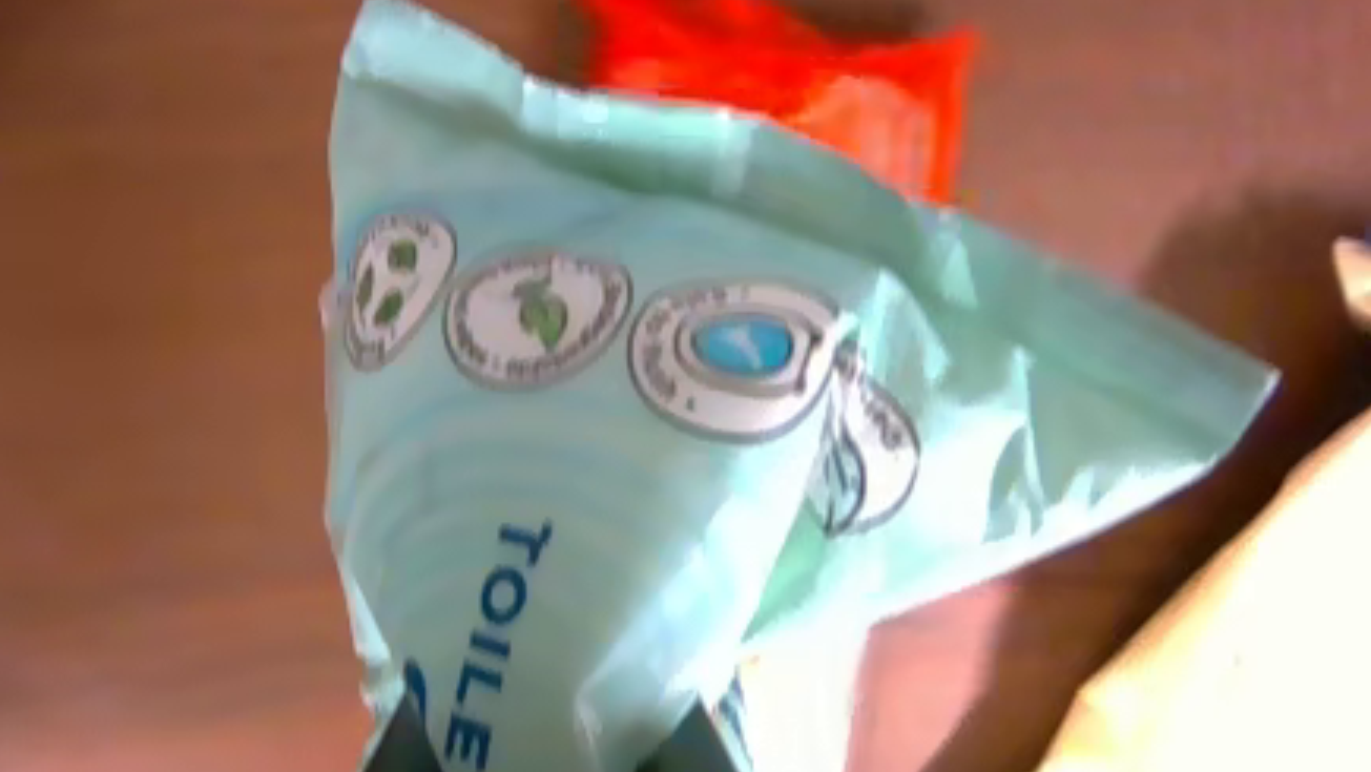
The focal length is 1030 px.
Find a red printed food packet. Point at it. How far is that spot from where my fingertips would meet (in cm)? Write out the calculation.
Where the fingertips would meet: at (552, 718), depth ≈ 9.5 cm
Red printed food packet: at (694, 42), depth ≈ 23.6 cm
Ahead = object depth - fingertip depth = 23.6 - 9.5 = 14.1 cm
Right of the fingertips ≈ 3.1 cm
Down from the fingertips ≈ -10.6 cm
Distance = sqrt(ahead^2 + right^2 + down^2) = sqrt(14.1^2 + 3.1^2 + (-10.6)^2) = 17.9 cm
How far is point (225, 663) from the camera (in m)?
0.272
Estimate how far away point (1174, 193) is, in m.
0.273
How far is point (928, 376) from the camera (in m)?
0.097
